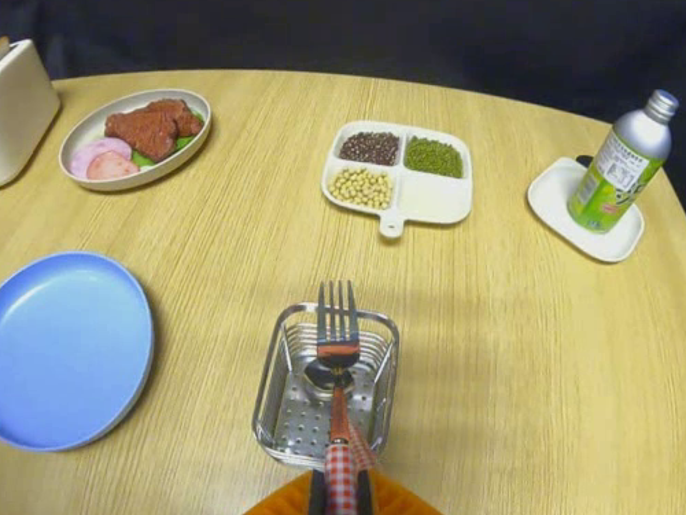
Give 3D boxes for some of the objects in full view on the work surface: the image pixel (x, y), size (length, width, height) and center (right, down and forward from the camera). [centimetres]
- white divided tray: [416, 197], [14.4, 13.7, 1.6], [5.5, -8.1, 43.6] cm

